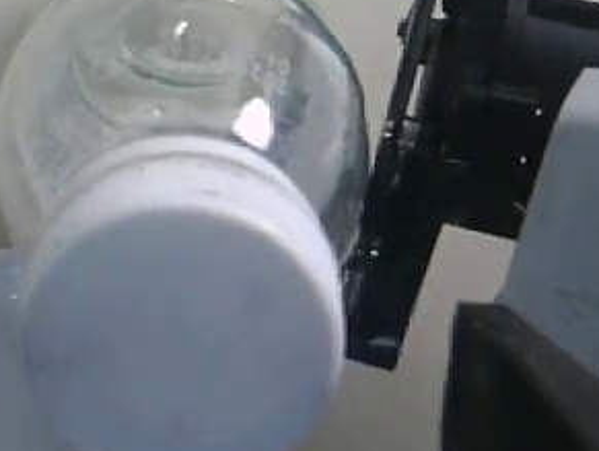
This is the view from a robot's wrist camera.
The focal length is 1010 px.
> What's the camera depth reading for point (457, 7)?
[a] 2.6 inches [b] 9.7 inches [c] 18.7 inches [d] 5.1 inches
[b] 9.7 inches
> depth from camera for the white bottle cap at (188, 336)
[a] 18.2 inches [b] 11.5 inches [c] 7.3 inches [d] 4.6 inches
[d] 4.6 inches
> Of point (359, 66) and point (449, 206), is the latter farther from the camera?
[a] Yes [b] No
[b] No
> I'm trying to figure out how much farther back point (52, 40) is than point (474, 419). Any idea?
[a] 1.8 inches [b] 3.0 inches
[a] 1.8 inches
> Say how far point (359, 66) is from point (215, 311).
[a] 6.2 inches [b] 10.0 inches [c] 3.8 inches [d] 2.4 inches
[b] 10.0 inches
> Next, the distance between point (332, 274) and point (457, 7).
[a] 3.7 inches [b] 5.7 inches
[b] 5.7 inches
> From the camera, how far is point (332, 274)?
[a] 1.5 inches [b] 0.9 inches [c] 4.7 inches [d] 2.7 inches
[c] 4.7 inches
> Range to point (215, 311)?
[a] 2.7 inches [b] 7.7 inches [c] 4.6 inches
[c] 4.6 inches
